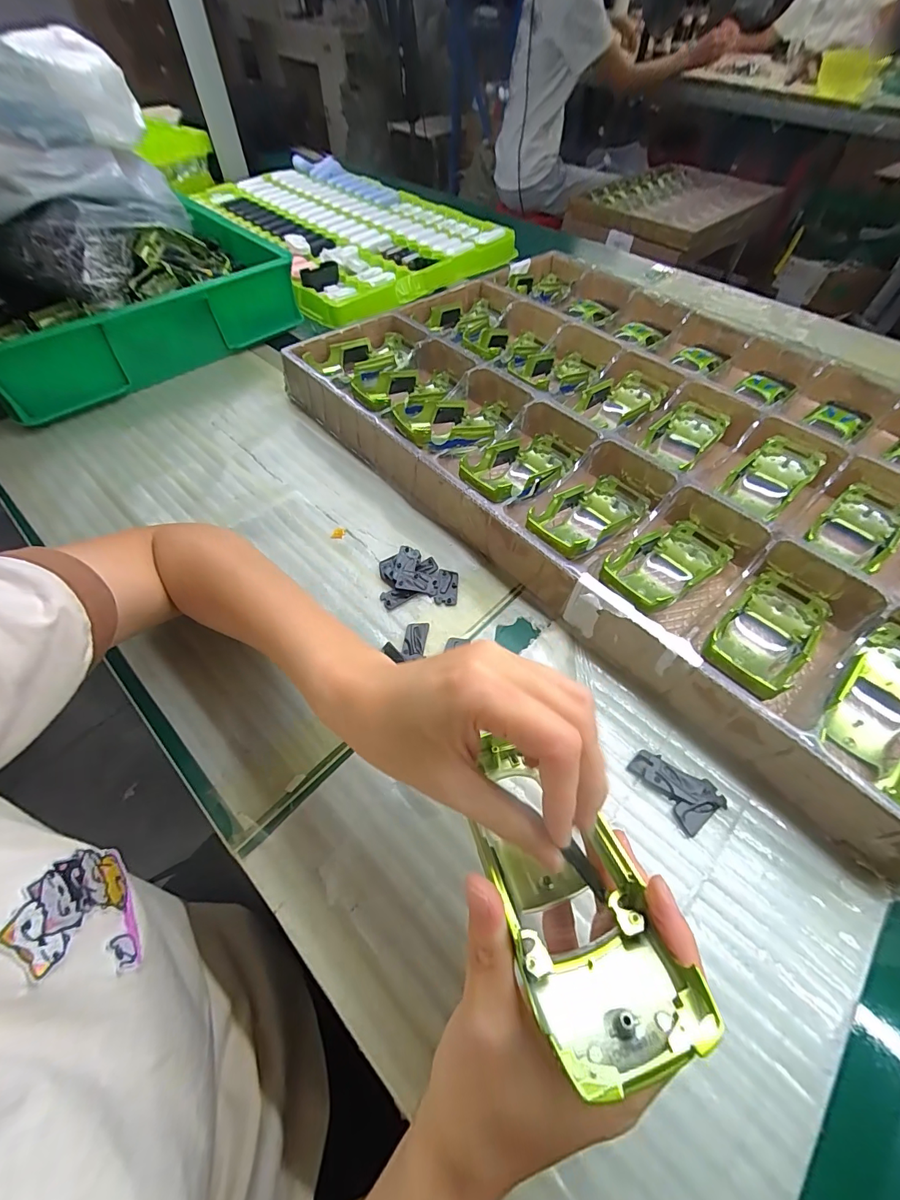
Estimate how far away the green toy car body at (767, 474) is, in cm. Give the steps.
Endpoints: (817, 452), (753, 516)
Physical span ≈ 8.5 cm
Span in the image = sqrt((817 - 753)^2 + (516 - 452)^2) = 91 px
Focal length ≈ 430 px
Distance from the camera = focal length * physical span / span in the image = 430 * 8.5 / 91 = 40.2 cm
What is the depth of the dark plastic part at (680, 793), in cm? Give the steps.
Endpoints: (641, 750), (706, 823)
Physical span ≈ 6.1 cm
Span in the image = sqrt((706 - 641)^2 + (823 - 750)^2) = 98 px
Distance from the camera = focal length * physical span / span in the image = 430 * 6.1 / 98 = 26.8 cm
